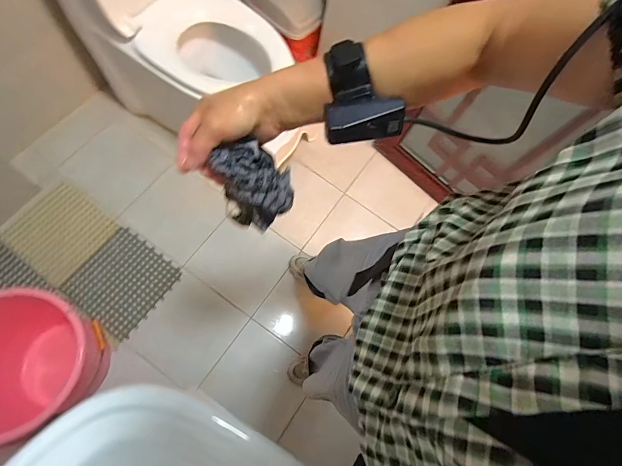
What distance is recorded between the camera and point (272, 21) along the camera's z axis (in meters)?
1.072

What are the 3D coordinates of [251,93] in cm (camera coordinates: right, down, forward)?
(-5.3, -12.4, 30.8)

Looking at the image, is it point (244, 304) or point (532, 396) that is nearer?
point (532, 396)

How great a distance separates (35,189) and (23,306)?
40.8 cm

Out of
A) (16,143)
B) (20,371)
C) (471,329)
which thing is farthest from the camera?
(16,143)

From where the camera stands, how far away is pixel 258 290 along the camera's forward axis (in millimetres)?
1156

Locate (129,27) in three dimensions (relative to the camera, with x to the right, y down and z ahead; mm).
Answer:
(-443, -501, 837)

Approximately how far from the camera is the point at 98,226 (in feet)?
3.519

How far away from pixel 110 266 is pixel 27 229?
25.2 cm

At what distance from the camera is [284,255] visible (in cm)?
119.1

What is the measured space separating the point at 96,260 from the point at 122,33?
2.122 feet

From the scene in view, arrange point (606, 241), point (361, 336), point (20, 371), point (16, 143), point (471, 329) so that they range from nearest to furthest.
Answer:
point (606, 241)
point (471, 329)
point (361, 336)
point (20, 371)
point (16, 143)

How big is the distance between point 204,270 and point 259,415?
1.556 feet

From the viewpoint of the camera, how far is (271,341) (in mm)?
1102

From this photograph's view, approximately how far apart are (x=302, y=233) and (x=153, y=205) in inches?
19.62

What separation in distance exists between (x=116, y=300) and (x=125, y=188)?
35.8 centimetres

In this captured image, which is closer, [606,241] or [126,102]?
[606,241]

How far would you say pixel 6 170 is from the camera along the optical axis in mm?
1011

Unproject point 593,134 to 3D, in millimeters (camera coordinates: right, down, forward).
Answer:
(144, -50, 179)

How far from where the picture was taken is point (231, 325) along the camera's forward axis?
1.097m

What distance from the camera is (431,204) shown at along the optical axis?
4.037ft

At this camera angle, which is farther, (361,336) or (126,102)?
(126,102)

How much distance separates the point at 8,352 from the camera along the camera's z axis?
2.781 feet
